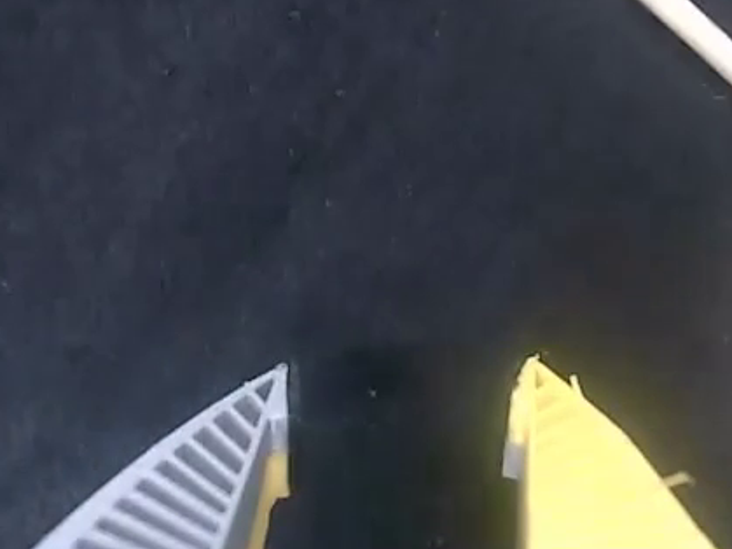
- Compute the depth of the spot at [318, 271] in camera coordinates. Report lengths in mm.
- It's roughly 148 millimeters from the lens.
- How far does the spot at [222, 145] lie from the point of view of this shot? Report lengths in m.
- About 0.148 meters from the camera.
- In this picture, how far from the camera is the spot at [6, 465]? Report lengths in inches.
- The depth is 5.6 inches.
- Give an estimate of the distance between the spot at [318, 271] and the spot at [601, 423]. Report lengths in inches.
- 2.3 inches
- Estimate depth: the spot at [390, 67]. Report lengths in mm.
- Approximately 151 millimeters.
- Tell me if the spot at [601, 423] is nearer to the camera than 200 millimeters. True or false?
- true
